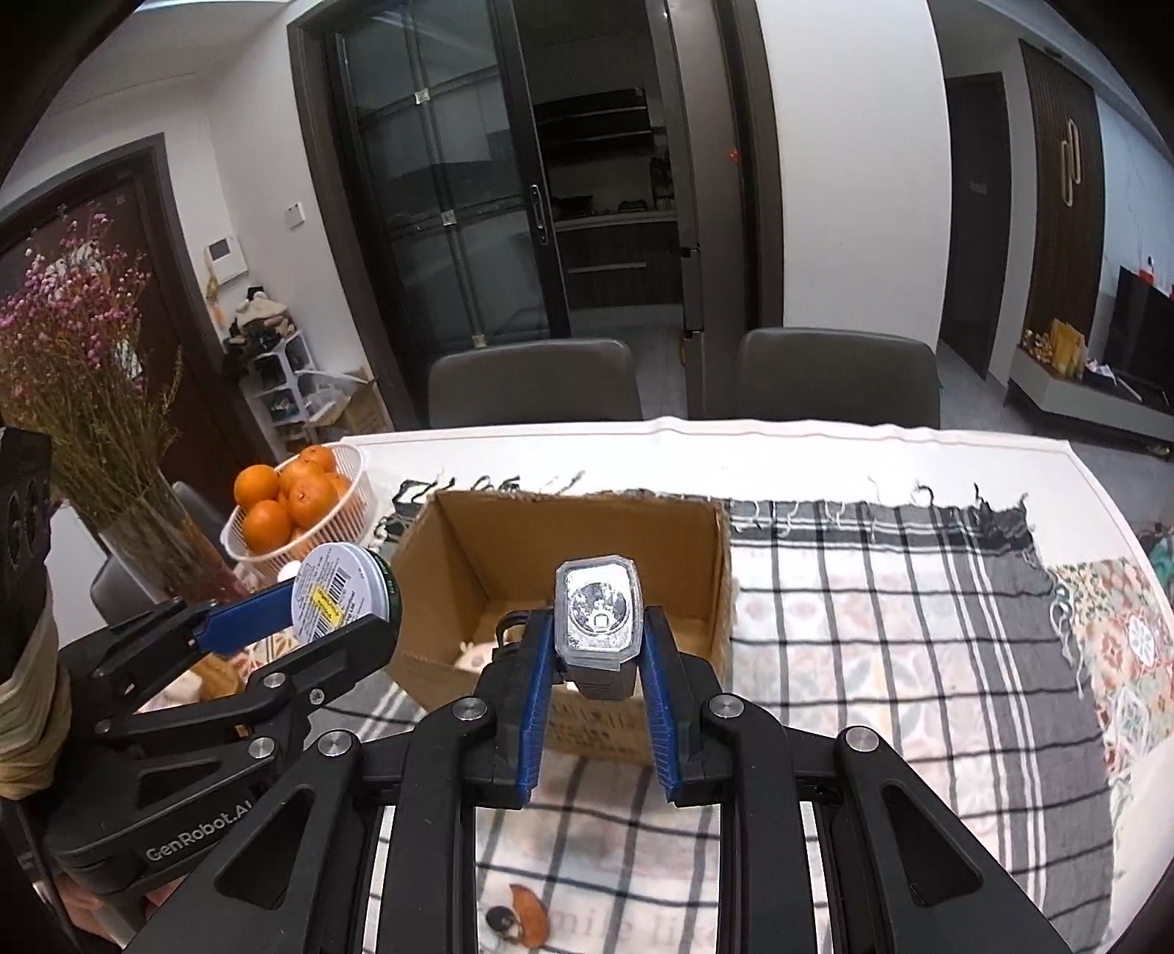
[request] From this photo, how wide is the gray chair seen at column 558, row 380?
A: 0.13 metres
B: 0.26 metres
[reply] A
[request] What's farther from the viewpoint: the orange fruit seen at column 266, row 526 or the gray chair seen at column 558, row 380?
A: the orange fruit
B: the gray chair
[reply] B
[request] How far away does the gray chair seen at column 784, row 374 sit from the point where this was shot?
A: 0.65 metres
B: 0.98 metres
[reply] A
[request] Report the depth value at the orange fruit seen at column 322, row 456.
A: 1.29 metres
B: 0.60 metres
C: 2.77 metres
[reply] B
